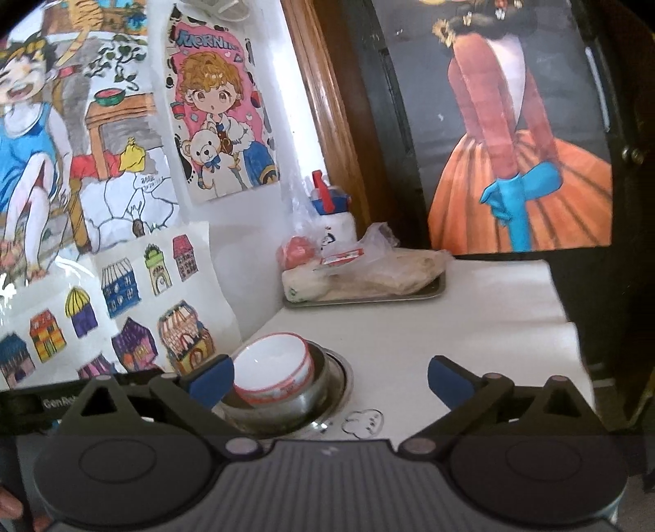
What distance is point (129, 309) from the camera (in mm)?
321

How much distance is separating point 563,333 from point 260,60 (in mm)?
771

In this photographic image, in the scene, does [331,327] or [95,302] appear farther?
[331,327]

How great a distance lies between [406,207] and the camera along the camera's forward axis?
85.3 centimetres

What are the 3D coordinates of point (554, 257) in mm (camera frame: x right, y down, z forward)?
(671, -83, 725)

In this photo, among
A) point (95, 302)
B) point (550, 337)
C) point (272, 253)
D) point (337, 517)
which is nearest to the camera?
point (337, 517)

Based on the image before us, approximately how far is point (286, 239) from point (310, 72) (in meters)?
0.40

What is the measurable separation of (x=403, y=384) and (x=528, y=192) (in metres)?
0.70

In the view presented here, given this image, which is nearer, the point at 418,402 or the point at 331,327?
the point at 418,402

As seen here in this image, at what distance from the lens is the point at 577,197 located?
24.54 inches

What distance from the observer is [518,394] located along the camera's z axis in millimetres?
73

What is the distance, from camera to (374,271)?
1.668 feet

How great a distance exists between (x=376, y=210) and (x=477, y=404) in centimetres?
68.5

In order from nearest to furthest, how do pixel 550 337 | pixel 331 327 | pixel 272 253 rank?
pixel 550 337 < pixel 331 327 < pixel 272 253

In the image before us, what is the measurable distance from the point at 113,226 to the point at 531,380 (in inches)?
20.21

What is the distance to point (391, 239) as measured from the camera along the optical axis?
1.907 feet

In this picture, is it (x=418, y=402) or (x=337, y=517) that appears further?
(x=418, y=402)

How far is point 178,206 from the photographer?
0.39 m

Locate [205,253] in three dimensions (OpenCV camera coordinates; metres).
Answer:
(-0.193, -0.049, 0.440)

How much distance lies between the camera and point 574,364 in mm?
249

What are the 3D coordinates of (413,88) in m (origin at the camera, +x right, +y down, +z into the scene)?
(0.227, -0.541, 0.685)

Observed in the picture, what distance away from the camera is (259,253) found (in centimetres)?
55.7

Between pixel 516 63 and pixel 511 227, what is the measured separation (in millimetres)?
482
